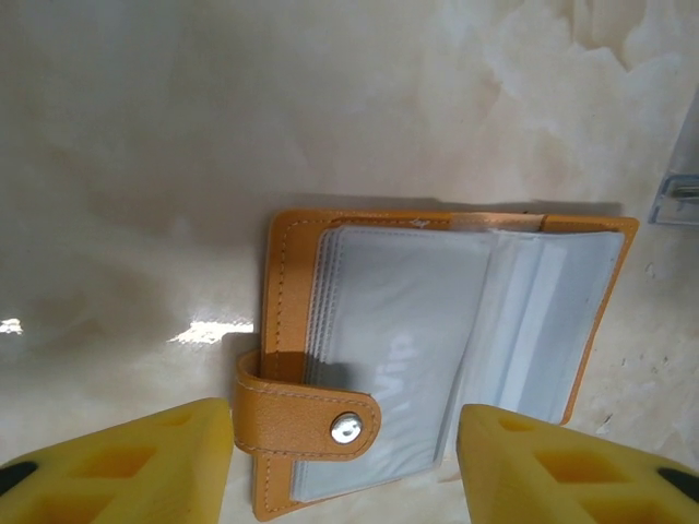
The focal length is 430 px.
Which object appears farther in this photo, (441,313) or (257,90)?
(441,313)

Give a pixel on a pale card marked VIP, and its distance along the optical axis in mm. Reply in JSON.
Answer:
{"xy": [405, 366], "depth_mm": 140}

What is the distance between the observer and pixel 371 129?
0.385 ft

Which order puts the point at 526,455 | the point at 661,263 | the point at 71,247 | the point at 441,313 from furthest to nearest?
the point at 661,263, the point at 441,313, the point at 71,247, the point at 526,455

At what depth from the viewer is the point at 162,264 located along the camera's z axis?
103mm

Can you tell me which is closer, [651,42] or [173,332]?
[173,332]

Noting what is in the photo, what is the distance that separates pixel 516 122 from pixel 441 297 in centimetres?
6.3

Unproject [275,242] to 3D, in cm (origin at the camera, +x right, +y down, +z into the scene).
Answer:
(-1.7, -0.6, 11.0)

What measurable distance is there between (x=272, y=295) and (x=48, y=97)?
0.210 ft

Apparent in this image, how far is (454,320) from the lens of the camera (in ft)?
0.469

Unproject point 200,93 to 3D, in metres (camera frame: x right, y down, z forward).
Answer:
(-0.032, -0.038, 0.095)

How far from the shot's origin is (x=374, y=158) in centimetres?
12.1

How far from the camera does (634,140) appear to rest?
0.566 feet

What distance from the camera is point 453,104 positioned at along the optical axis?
127mm

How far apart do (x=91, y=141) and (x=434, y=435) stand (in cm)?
14.1

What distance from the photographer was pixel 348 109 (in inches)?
4.43

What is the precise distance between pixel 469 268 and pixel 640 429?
227mm

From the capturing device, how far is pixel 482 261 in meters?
0.140
